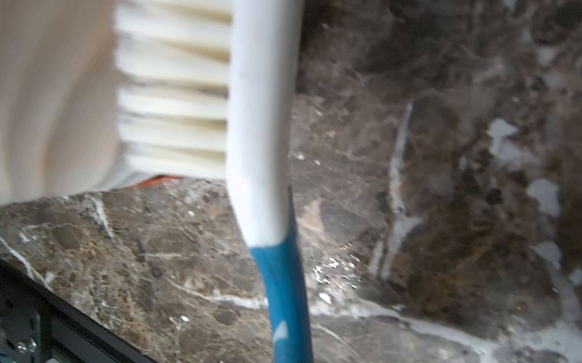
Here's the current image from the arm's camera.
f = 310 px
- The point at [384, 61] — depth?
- 0.126 m
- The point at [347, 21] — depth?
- 0.131 m
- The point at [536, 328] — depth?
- 0.110 m
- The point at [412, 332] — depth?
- 0.128 m
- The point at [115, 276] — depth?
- 0.207 m
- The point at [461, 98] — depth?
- 0.116 m
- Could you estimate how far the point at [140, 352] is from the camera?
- 0.205 m
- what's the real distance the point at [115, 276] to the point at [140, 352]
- 0.052 m
